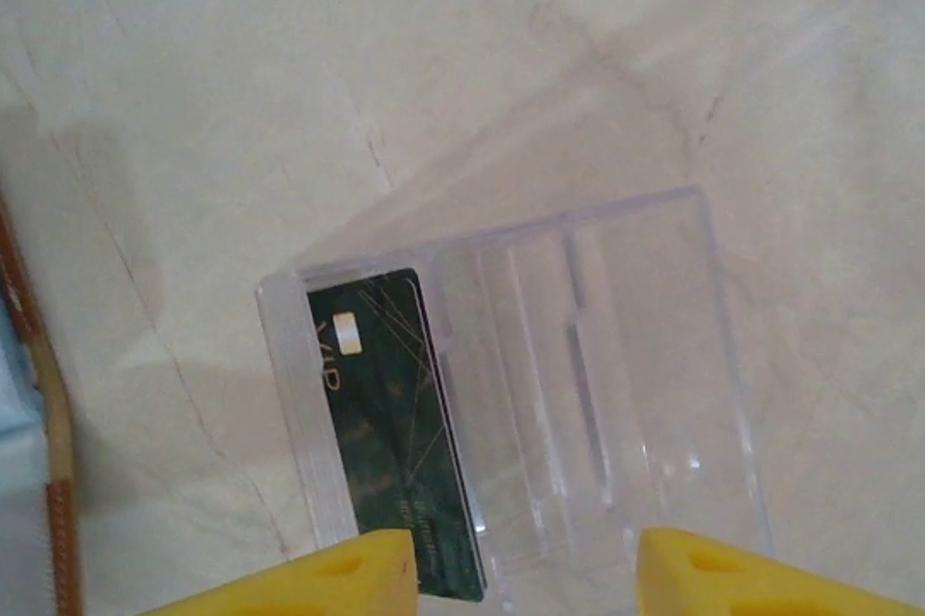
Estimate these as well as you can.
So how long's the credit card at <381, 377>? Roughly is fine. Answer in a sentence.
End to end, the credit card at <381, 377> spans about 0.08 metres.
